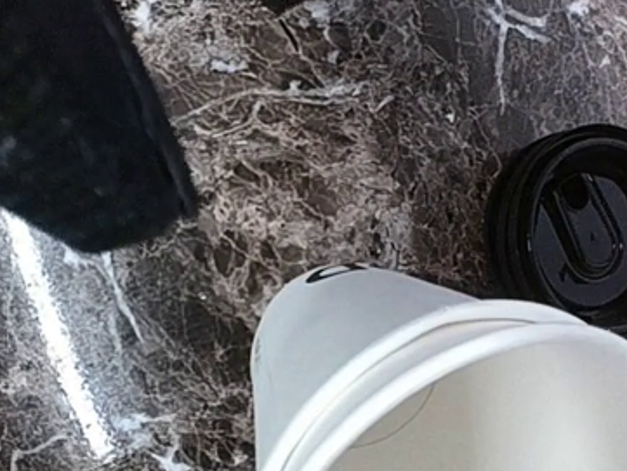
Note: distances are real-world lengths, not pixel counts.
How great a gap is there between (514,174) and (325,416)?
6.67 inches

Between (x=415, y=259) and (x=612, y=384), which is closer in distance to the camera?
(x=612, y=384)

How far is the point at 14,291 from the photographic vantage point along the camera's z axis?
0.24 meters

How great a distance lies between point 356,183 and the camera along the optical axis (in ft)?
0.85

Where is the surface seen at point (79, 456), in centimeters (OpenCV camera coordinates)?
(-10.5, 10.0, 24.3)

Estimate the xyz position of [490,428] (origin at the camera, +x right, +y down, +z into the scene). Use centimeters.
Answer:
(4.8, 5.1, 14.8)

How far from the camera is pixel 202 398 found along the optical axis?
0.820 ft

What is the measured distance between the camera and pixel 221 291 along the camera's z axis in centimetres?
25.2

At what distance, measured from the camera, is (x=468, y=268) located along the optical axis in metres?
0.26

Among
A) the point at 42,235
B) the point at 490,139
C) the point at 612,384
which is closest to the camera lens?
the point at 612,384

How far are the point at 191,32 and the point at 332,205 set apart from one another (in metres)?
0.10

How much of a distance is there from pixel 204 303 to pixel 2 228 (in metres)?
0.10

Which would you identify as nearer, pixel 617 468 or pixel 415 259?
pixel 617 468

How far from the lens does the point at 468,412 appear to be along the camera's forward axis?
0.514ft

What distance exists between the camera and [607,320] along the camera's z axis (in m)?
0.22

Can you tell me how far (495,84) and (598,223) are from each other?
0.08m

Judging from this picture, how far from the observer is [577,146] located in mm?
221

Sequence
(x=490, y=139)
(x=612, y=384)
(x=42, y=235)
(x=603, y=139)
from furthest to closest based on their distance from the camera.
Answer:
(x=490, y=139), (x=42, y=235), (x=603, y=139), (x=612, y=384)

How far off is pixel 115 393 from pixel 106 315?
3.5cm

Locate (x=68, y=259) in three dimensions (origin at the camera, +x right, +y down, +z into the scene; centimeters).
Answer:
(-10.7, 1.0, 24.5)

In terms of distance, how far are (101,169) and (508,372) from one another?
123 millimetres

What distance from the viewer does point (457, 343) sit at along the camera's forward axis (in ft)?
0.30

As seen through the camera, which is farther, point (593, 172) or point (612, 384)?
point (593, 172)
